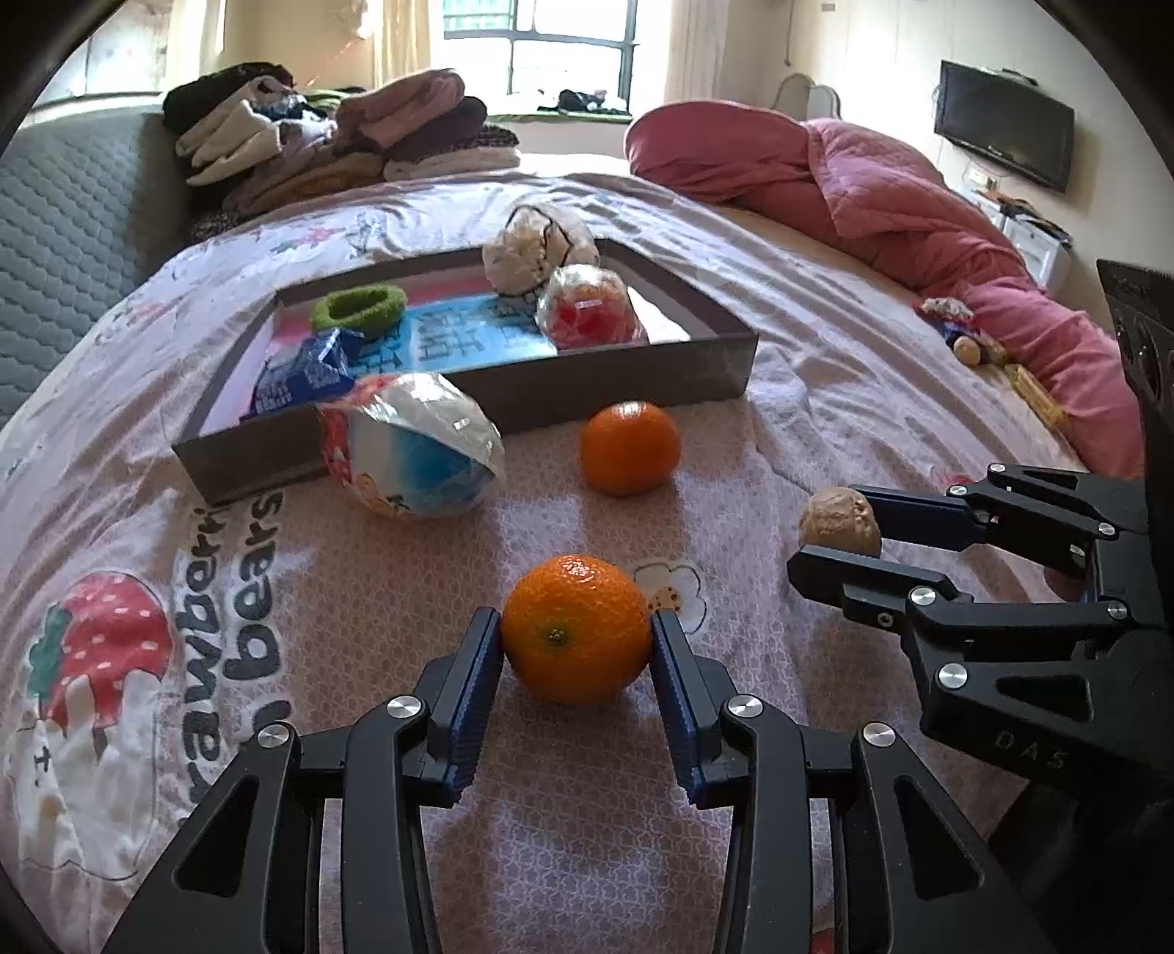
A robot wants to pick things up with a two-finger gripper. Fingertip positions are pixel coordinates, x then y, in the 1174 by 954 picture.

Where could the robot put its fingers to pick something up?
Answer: [[563, 459], [695, 466]]

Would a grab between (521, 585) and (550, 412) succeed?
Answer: No

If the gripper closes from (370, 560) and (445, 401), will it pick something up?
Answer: Yes

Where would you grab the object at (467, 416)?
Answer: [[312, 465], [533, 465]]

